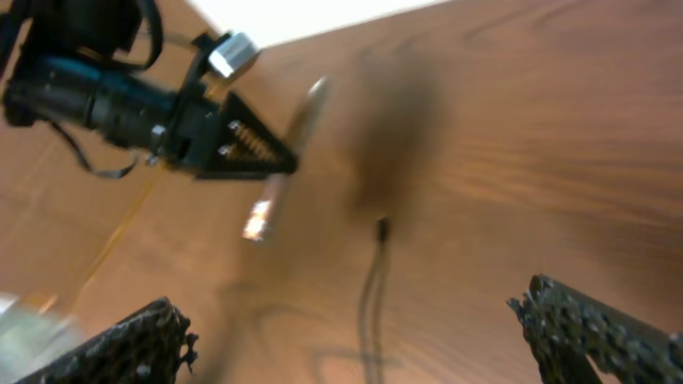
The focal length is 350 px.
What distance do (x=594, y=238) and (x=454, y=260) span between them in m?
0.115

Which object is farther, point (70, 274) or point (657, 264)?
point (70, 274)

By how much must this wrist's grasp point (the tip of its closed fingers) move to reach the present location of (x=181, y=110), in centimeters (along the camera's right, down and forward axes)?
(-10.9, -9.1, 14.6)

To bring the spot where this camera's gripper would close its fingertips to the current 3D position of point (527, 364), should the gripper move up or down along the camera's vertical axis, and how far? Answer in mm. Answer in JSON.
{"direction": "down", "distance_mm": 98}

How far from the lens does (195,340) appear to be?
0.487 meters

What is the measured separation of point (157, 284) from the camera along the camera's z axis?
2.065 feet

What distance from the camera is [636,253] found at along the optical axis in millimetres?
257

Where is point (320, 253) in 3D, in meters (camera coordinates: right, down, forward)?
(-0.022, 0.080, 0.440)

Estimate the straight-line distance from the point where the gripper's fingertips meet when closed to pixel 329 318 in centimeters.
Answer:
31.0

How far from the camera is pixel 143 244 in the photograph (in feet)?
2.445

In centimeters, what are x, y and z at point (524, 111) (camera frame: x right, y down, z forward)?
(20.0, -8.5, 37.0)

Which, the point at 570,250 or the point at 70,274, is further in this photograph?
the point at 70,274

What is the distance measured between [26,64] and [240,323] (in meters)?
0.359

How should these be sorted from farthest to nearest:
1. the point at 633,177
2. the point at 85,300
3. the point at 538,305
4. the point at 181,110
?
the point at 85,300
the point at 633,177
the point at 181,110
the point at 538,305

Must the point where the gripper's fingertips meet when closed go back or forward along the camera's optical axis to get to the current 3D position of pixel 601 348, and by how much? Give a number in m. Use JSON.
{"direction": "back", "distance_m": 0.029}

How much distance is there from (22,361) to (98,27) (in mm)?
904

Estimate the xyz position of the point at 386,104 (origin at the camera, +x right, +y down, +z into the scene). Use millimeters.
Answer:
(71, -126, 506)

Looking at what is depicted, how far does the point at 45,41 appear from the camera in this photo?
232 mm

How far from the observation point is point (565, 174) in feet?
1.031

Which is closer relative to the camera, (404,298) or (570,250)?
(570,250)

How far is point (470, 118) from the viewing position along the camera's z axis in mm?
407

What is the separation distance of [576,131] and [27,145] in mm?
966

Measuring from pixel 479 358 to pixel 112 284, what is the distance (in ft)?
2.477

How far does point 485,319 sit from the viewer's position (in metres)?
0.294

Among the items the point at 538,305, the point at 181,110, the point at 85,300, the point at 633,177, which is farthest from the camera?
the point at 85,300

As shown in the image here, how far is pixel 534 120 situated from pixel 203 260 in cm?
52.3

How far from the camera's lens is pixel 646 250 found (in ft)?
0.837
